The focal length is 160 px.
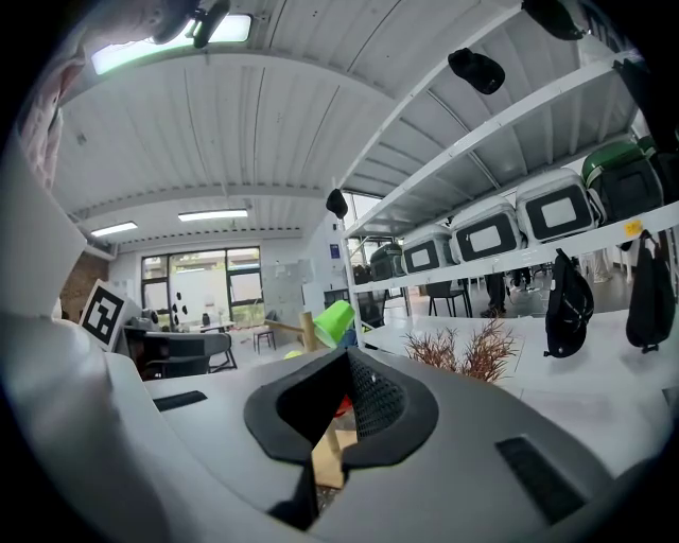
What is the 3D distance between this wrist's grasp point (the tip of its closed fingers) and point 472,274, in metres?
0.545

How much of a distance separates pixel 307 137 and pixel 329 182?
1020 millimetres

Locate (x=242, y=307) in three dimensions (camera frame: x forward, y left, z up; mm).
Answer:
(3664, 2718, -951)

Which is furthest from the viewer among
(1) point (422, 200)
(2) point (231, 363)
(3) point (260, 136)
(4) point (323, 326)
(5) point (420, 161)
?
(2) point (231, 363)

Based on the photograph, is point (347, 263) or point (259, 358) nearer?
point (347, 263)

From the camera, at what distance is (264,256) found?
4000 mm

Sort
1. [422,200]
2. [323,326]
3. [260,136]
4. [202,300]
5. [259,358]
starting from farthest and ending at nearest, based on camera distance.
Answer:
1. [202,300]
2. [259,358]
3. [260,136]
4. [422,200]
5. [323,326]

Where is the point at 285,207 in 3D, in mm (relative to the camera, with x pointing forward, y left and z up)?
(3337, 1383, 1417)

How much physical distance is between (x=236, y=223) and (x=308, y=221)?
6.087 ft

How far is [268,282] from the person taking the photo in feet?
12.279

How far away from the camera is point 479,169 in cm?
54.8

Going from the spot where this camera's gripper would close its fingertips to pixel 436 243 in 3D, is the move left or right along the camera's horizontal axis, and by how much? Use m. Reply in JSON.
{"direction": "right", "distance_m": 0.447}

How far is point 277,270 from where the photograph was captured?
12.793 feet

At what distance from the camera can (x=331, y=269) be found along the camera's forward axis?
481.3 cm

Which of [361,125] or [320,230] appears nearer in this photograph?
[361,125]

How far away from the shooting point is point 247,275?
12.801ft

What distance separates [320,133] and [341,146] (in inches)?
14.55

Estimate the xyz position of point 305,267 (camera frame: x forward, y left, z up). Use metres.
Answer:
(4.275, 1.155, 0.069)

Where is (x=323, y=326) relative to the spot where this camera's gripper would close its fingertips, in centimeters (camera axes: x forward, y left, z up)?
(15.7, 3.5, -4.2)

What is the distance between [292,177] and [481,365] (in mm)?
2969

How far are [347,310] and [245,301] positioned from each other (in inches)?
173.03

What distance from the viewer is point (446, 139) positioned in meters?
0.788

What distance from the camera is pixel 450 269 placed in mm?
525

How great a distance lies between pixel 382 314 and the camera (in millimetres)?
1721

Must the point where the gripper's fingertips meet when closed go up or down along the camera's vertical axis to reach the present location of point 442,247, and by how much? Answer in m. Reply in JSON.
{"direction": "up", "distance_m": 0.165}

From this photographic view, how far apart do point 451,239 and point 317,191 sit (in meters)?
2.735
